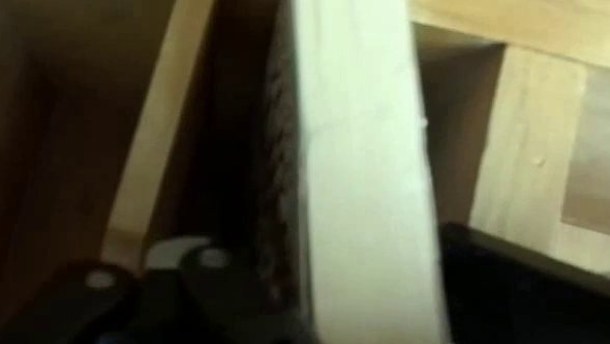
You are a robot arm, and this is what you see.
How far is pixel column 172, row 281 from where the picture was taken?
It's about 12.6 cm away.

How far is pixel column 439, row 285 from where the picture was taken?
It's about 12.4 cm away.

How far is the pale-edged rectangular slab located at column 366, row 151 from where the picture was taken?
It's about 12.4 cm away.

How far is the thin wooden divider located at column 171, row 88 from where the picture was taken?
It's about 15.8 cm away.

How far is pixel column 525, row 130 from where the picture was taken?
It's about 16.8 cm away.

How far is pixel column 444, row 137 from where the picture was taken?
It's about 19.4 cm away.

